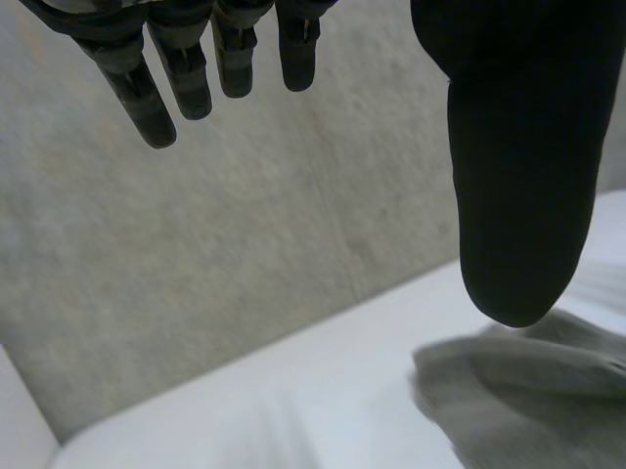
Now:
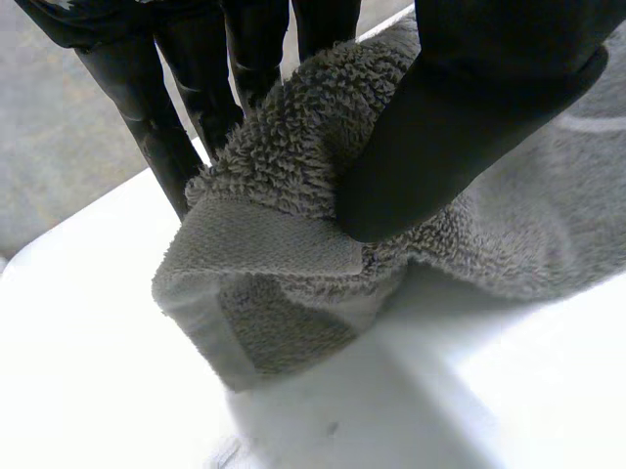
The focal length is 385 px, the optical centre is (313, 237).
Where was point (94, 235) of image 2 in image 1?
[149, 451]
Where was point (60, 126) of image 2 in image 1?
[150, 326]
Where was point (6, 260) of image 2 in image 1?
[59, 445]
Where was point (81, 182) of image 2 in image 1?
[152, 376]
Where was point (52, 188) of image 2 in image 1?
[125, 378]
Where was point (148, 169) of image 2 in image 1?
[214, 373]
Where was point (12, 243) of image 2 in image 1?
[71, 427]
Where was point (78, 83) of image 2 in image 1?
[177, 293]
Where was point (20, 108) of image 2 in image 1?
[124, 309]
